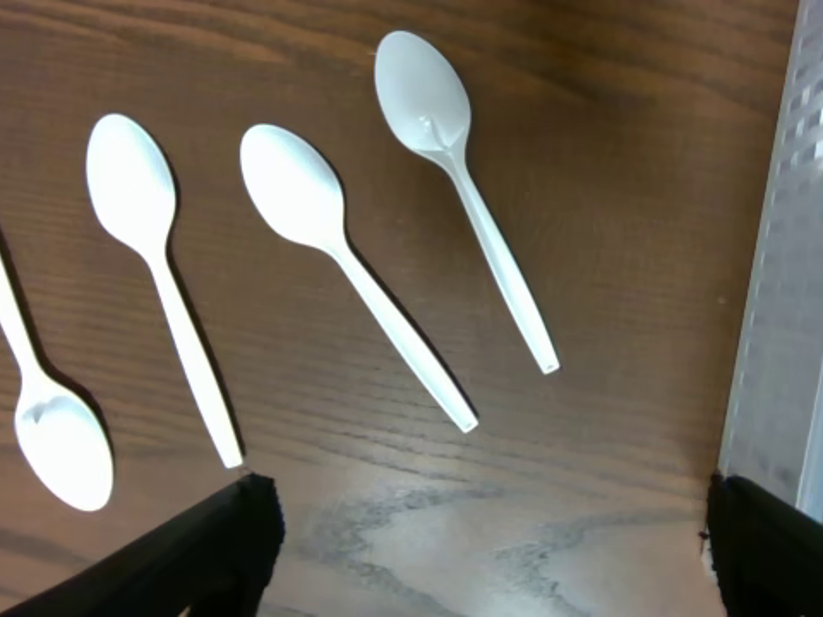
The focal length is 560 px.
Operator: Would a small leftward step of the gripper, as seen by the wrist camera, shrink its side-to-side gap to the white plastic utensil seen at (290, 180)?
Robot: yes
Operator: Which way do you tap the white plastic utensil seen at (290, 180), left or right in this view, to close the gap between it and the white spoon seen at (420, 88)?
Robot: right
